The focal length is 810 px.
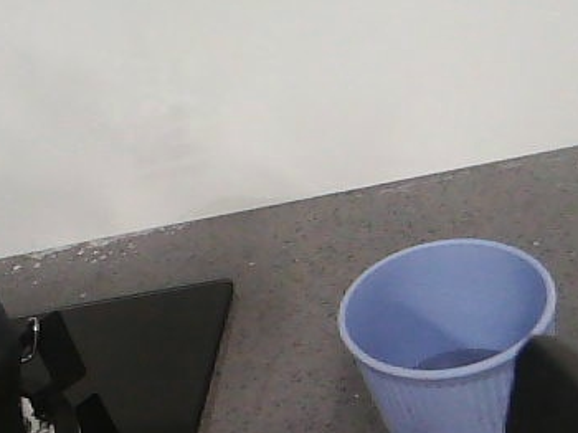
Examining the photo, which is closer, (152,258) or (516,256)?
(516,256)

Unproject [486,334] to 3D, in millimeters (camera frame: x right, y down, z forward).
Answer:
(86, 51, 357)

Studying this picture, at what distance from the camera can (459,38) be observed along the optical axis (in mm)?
564

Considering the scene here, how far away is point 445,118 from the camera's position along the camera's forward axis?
59.7 cm

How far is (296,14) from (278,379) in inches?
10.01

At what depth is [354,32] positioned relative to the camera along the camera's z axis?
567mm

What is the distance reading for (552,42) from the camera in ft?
1.838

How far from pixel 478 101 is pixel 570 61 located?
0.222ft

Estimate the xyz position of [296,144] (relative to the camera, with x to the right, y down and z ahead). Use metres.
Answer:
(0.006, -0.055, 0.618)

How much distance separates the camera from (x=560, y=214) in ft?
1.722

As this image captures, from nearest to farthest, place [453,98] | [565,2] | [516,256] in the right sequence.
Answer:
[516,256]
[565,2]
[453,98]

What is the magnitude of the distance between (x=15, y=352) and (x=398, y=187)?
20.53 inches

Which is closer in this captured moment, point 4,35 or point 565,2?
point 565,2

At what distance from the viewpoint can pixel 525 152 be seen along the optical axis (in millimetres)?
607

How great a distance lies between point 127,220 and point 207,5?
0.653ft

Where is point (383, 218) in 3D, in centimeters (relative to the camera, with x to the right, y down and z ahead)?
(6.8, 0.2, 58.0)

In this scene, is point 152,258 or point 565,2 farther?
point 152,258

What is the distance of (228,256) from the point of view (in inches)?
23.27

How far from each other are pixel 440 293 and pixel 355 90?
26.6 cm

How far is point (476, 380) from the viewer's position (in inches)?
11.15

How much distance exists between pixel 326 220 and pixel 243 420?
0.642 ft

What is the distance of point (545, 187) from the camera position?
0.554 meters

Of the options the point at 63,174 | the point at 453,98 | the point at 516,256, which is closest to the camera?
the point at 516,256
